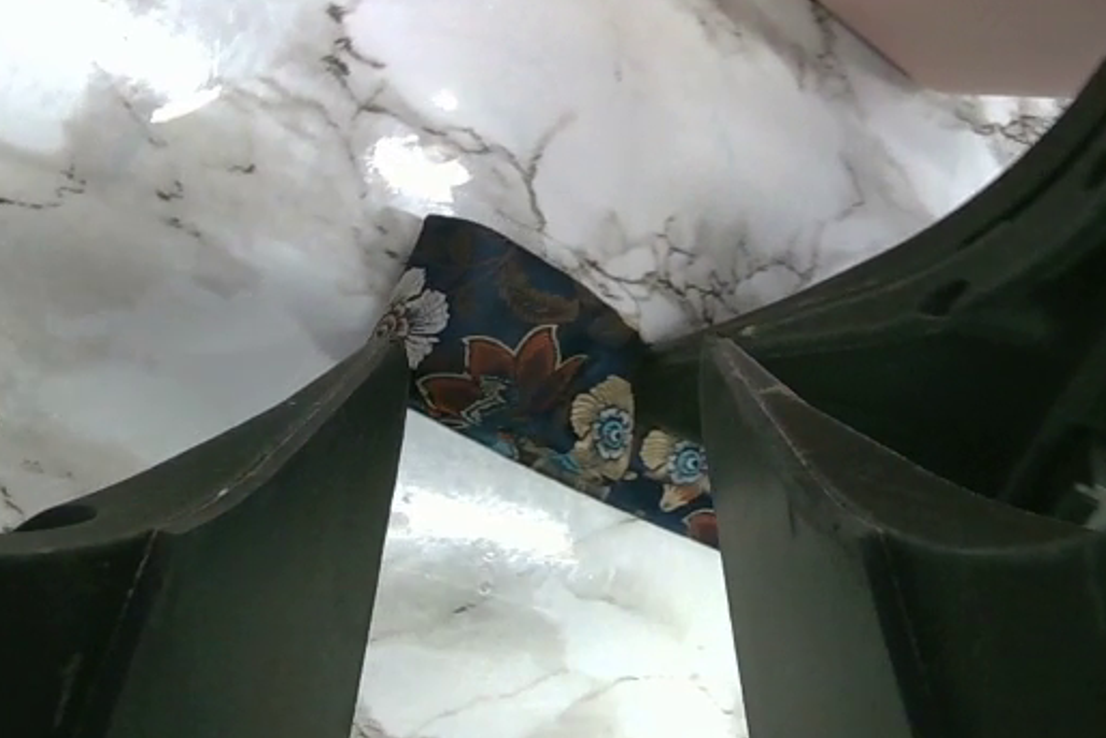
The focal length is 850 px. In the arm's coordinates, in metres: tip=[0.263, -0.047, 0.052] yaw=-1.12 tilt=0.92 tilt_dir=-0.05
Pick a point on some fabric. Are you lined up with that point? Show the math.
Fabric: pixel (523, 362)
Going straight down, the gripper lands at: (478, 334)
Gap right in the image ~ 0.010 m
Gap up in the image ~ -0.006 m
Image right, in the arm's axes = (cos(yaw), sin(yaw)) = (cos(-1.12), sin(-1.12)) = (0.436, -0.900)
Image up, in the arm's axes = (-sin(yaw), cos(yaw)) = (0.900, 0.436)
Move = gap right * image right + gap up * image up = 0.010 * (0.436, -0.900) + (-0.006) * (0.900, 0.436) = (-0.001, -0.012) m
Target = tip + move = (0.263, -0.047) + (-0.001, -0.012) = (0.262, -0.059) m
Distance to move = sqrt((-0.001)**2 + (-0.012)**2) = 0.012 m
Lined up (within 0.02 m)? 0.012 < 0.02, so yes
